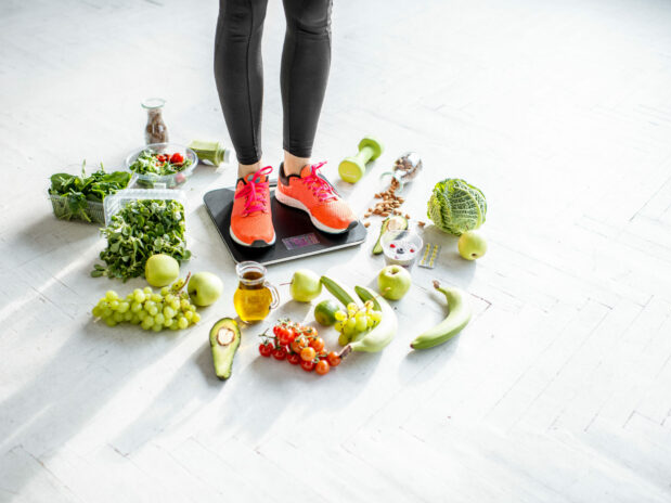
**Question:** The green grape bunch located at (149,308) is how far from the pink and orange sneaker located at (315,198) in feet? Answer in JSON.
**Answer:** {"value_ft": 1.6}

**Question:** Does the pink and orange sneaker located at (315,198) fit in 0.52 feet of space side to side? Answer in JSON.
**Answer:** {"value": true}

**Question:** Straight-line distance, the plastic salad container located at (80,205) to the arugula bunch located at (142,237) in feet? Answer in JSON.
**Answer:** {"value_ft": 0.7}

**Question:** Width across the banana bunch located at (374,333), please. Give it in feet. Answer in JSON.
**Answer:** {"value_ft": 0.4}

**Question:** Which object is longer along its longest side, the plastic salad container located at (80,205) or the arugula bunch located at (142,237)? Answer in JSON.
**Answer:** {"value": "arugula bunch"}

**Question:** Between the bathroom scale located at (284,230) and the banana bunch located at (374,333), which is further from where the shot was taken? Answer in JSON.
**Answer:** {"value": "bathroom scale"}

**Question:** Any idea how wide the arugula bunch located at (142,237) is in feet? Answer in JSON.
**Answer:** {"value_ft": 0.6}

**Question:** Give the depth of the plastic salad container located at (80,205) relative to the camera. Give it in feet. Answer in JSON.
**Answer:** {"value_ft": 7.6}

